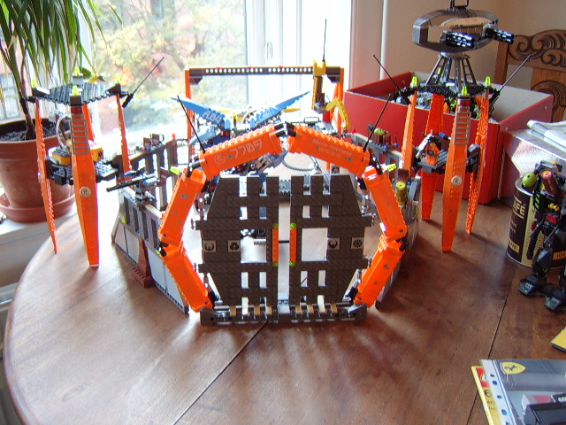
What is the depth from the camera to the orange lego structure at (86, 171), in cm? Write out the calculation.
Edges: (73, 77), (98, 266)
Physical size parallel to the image plane ≈ 30.5 cm
Apparent size = √((98 - 73)² + (266 - 77)²) = 191 px
Focal length ≈ 510 px
Depth = focal length × physical size / apparent size = 510 × 30.5 / 191 = 81.4 cm
